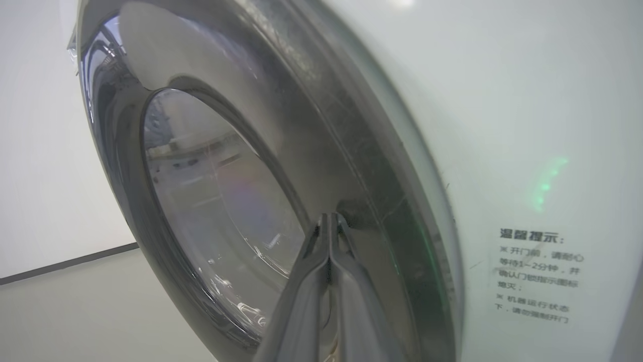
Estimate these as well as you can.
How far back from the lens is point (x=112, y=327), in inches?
Maybe 31.6 inches.
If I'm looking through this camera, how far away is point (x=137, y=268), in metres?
About 1.137 metres.
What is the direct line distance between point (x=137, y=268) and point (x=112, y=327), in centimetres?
roughly 38.1 centimetres
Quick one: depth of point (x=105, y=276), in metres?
The depth is 1.113 metres.
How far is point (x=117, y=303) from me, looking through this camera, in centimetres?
Its depth is about 92.6 centimetres.
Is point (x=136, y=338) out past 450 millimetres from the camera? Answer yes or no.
Yes
